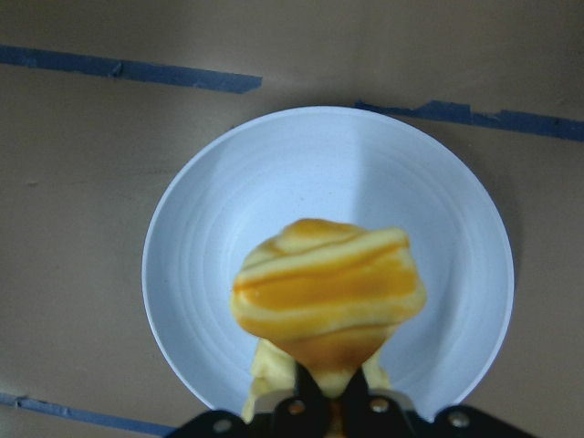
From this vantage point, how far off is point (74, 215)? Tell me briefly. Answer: The z-distance from the camera to point (74, 215) is 0.258m.
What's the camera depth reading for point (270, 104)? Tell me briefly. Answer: From the viewpoint of this photo, point (270, 104) is 0.230m away.
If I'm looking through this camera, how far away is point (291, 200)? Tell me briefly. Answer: Point (291, 200) appears at a camera distance of 0.238m.
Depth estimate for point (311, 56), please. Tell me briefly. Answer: Looking through the camera, point (311, 56) is about 0.221m away.
